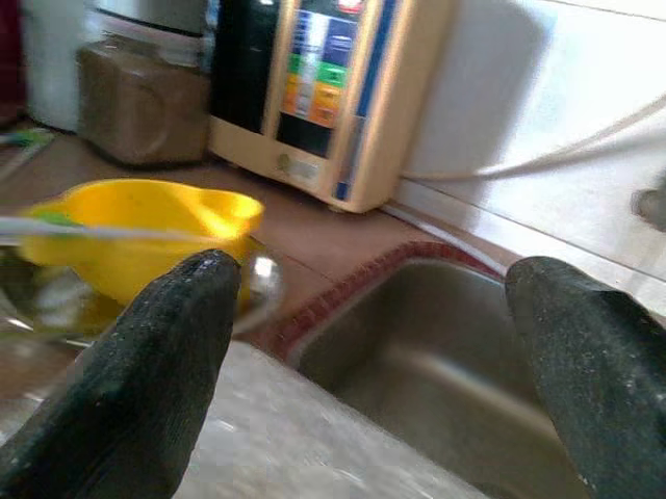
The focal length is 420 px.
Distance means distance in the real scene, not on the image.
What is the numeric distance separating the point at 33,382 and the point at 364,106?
0.34 metres

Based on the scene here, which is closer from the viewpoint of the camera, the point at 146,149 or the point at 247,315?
the point at 247,315

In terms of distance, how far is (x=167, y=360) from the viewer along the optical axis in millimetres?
65

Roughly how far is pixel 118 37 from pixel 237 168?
0.19m

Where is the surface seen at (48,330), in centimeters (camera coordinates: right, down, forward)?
(-14.8, 4.7, 21.8)

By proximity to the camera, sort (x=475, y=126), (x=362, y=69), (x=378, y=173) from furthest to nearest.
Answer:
(x=475, y=126) > (x=378, y=173) > (x=362, y=69)

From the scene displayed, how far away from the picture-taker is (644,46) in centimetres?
41.4

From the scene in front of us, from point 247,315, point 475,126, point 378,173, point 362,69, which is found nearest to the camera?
point 247,315

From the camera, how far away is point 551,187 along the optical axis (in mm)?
483

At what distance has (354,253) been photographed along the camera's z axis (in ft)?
1.35

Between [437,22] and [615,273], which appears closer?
[437,22]

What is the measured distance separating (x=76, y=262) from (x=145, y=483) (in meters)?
0.18

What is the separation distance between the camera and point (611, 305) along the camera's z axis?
6.9 cm

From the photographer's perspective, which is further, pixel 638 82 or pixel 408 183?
pixel 408 183

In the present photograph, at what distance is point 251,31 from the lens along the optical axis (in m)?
0.44

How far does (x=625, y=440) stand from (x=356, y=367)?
0.40m

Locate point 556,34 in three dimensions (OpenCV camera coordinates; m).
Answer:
(0.251, -0.227, 0.449)

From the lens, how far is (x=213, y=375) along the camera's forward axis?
0.279ft

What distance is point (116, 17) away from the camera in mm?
425

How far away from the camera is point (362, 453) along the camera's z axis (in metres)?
0.16

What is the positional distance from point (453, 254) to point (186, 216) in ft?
1.02

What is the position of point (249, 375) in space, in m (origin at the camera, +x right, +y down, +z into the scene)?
(-0.035, 0.059, 0.183)

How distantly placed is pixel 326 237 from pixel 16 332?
269mm
